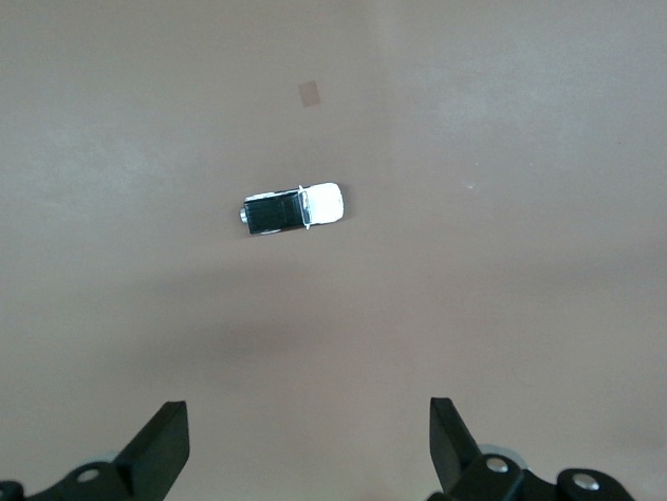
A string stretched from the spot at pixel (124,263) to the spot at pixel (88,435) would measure 29.2 centimetres.
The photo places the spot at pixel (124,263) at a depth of 58.7 centimetres.
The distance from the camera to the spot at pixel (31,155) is 56.5 centimetres.
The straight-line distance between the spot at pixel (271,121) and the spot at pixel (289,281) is 21.9 centimetres.
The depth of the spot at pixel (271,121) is 54.1 centimetres.
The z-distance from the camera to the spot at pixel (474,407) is 60.1 centimetres.
